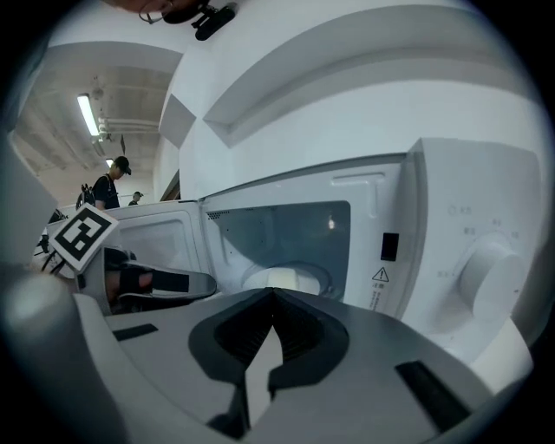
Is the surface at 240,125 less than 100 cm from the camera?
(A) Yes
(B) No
A
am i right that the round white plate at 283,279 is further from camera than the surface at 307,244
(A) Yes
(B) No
B
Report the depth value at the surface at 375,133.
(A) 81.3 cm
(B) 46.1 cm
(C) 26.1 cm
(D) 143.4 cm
C
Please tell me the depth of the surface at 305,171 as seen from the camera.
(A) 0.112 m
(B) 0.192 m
A
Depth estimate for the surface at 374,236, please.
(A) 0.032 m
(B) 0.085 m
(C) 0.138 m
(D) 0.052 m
B
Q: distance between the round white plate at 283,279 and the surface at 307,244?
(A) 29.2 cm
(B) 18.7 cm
B
